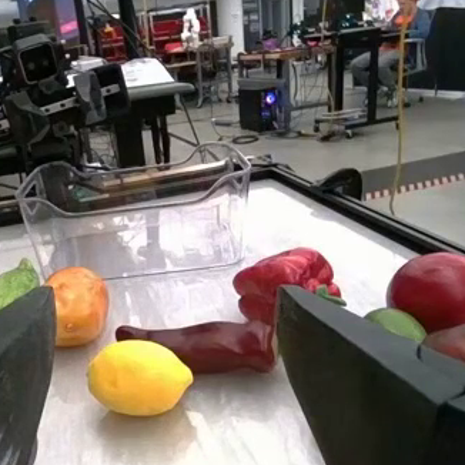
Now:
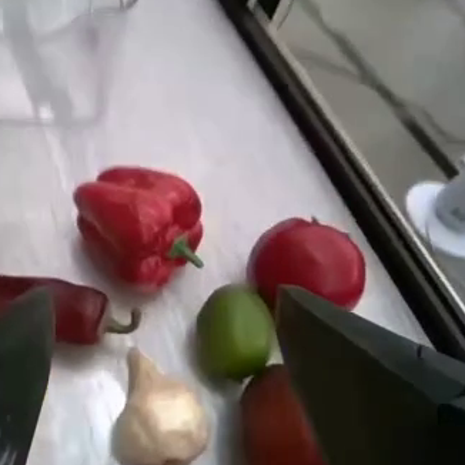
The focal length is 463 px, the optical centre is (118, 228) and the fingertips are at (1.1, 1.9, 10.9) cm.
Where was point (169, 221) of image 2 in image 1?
[309, 272]
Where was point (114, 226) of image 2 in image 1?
[268, 282]
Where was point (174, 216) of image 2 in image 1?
[312, 270]
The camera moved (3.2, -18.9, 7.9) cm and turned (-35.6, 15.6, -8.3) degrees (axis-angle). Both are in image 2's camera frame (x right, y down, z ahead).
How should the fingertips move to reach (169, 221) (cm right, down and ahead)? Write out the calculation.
Same point in image 1: (309, 272)
Lens distortion: small
Without the rotation = (309, 272) rotated by (35.6, -15.6, 8.3) degrees = (198, -12)
Disparity in y = -12 - 221 = -233 px
Pixels from centre = -12 - 228 = -240 px
Depth = (focal length × move down - pixels from centre × move ahead) / disparity = (463 × (-18.9) - (-240) × 7.9) / (-233) = (-8750.7 - (-1896)) / (-233) = -6854.7 / (-233) = 29.4 cm
Right of the camera = (x - centre x) × depth / focal length = (169 - 118) × 29.4 / 463 = 3.2 cm
Down from the camera = (y - centre y) × depth / focal length = (221 - 228) × 29.4 / 463 = -0.4 cm
From the fingertips = (right, down, depth) - fingertips = (3.2, -0.4, 29.4) - (1.1, 1.9, 10.9) = (2.1, -2.3, 18.5) cm
Is that point where the fingertips would close? no
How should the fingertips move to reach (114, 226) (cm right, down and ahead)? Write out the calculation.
Same point in image 1: (268, 282)
Lens distortion: small
Without the rotation = (268, 282) rotated by (35.6, -15.6, 8.3) degrees = (156, -9)
Disparity in y = -9 - 226 = -235 px
Pixels from centre = -9 - 228 = -237 px
Depth = (focal length × move down - pixels from centre × move ahead) / disparity = (463 × (-18.9) - (-237) × 7.9) / (-235) = (-8750.7 - (-1872.3)) / (-235) = -6878.4 / (-235) = 29.3 cm
Right of the camera = (x - centre x) × depth / focal length = (114 - 118) × 29.3 / 463 = -0.3 cm
Down from the camera = (y - centre y) × depth / focal length = (226 - 228) × 29.3 / 463 = -0.1 cm
From the fingertips = (right, down, depth) - fingertips = (-0.3, -0.1, 29.3) - (1.1, 1.9, 10.9) = (-1.4, -2.0, 18.4) cm
Is that point where the fingertips would close? no
